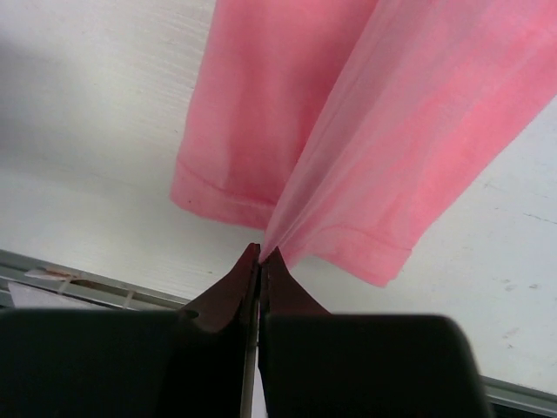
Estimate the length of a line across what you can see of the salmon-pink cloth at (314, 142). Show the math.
Physical size: about 17.6 cm
Opposite edges: (183, 142), (507, 142)
Apparent size = 507 - 183 = 324 px
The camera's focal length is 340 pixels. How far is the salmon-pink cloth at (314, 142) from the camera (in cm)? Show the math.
Depth = focal length * physical size / apparent size = 340 * 17.6 / 324 = 18.5 cm
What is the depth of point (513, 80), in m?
0.160
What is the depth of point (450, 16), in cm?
14.7
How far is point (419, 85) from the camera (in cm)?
16.2
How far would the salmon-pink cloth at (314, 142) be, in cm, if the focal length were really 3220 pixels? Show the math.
Depth = focal length * physical size / apparent size = 3220 * 17.6 / 324 = 174.9 cm
